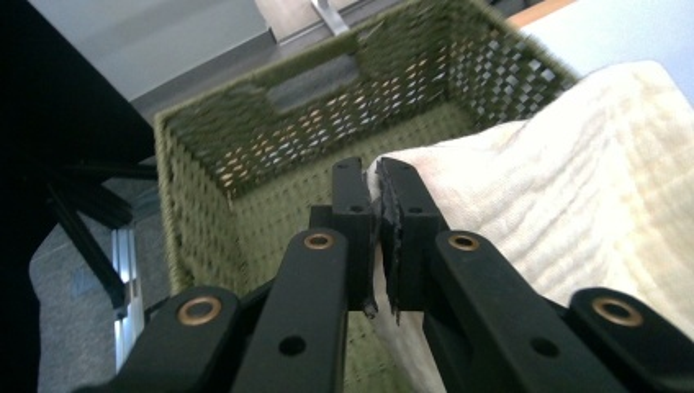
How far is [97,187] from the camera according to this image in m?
1.051

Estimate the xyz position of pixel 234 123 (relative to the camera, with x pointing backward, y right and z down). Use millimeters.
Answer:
(-302, -96, -62)

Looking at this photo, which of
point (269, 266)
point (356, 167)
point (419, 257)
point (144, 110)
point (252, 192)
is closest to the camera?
point (419, 257)

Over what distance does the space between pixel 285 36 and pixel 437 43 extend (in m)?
1.442

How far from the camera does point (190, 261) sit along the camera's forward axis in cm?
22.0

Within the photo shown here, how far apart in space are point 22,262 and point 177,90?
0.869 meters

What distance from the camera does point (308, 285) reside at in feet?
0.209

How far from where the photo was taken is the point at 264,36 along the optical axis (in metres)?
1.532

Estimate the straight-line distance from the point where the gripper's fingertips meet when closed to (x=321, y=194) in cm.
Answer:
22.8

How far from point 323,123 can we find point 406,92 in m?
0.088

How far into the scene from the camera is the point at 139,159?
3.573ft

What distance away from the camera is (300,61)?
280 millimetres

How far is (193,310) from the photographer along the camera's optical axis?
0.061 m

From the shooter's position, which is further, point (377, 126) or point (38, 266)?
point (38, 266)

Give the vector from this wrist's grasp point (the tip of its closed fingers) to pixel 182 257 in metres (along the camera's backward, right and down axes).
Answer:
(-0.101, -0.109, 0.035)

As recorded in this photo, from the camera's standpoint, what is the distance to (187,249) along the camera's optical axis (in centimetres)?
22.3

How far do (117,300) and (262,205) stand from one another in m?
0.917

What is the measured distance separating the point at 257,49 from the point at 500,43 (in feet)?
4.916

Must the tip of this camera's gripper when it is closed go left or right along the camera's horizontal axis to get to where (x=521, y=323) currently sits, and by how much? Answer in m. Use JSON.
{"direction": "right", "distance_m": 0.017}

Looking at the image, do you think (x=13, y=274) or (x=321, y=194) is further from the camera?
(x=13, y=274)

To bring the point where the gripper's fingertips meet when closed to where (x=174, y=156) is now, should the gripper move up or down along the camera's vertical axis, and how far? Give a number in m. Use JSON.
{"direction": "up", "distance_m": 0.032}

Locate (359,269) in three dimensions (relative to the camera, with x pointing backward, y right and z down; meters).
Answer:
(-0.087, 0.003, 0.018)

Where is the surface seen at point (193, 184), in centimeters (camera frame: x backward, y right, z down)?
(-28.2, -12.2, -1.0)

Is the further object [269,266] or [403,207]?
[269,266]

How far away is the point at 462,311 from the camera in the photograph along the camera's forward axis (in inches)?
2.48

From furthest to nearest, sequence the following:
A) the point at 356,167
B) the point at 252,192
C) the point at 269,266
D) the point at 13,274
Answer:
the point at 13,274, the point at 252,192, the point at 269,266, the point at 356,167

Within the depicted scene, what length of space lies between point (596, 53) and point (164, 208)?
420mm
